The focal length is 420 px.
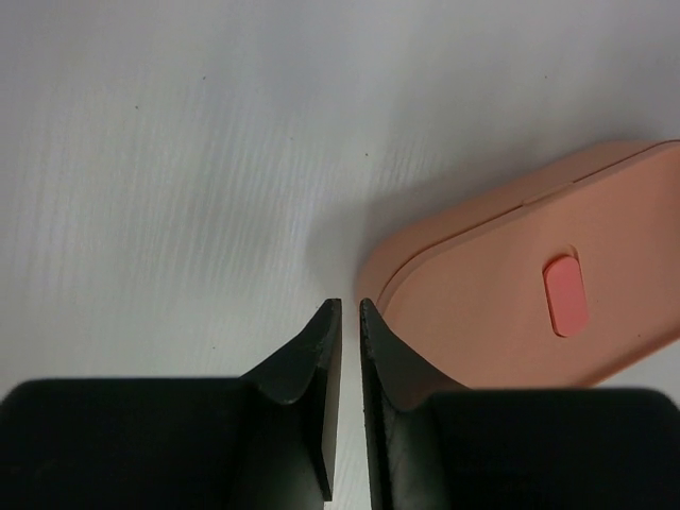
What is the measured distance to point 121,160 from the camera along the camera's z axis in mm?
176

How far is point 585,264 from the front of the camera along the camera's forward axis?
0.598 feet

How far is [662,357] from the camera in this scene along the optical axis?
0.282 metres

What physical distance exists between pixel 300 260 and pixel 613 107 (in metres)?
0.187

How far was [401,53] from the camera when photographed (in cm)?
18.9

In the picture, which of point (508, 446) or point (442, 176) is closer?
point (508, 446)

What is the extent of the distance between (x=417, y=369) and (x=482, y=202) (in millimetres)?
134

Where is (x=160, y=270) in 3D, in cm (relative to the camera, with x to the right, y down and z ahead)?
(-8.6, 0.7, 19.2)

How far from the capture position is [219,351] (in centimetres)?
20.9

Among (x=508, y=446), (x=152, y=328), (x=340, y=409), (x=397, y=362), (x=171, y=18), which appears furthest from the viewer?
(x=340, y=409)

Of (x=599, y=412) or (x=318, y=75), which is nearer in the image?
(x=599, y=412)

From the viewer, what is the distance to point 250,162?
188 mm

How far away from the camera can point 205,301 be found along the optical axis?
0.657 ft

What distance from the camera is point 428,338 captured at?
0.171 m

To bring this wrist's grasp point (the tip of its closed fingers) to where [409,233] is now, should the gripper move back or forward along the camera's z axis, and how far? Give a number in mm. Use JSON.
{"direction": "forward", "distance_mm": 53}

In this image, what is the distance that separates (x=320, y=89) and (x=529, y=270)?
12.1cm

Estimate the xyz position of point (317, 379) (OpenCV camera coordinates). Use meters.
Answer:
(-0.006, 0.024, 0.081)

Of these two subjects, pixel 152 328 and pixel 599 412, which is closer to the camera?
pixel 599 412

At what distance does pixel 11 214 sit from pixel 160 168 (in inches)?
2.50

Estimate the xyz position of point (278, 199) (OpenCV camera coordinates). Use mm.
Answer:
(-31, -27, 195)

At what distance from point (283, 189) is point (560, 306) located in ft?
0.449

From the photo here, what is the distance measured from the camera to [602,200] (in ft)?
0.574

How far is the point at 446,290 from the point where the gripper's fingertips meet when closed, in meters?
0.043

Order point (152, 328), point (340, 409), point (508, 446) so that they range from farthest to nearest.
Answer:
point (340, 409)
point (152, 328)
point (508, 446)

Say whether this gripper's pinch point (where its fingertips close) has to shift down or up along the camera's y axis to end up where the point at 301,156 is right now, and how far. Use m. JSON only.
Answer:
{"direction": "up", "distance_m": 0.065}

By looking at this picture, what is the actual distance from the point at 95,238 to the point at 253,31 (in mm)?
113

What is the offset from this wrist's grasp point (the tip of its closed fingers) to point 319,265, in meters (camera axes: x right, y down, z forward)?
(-0.014, -0.014, 0.059)
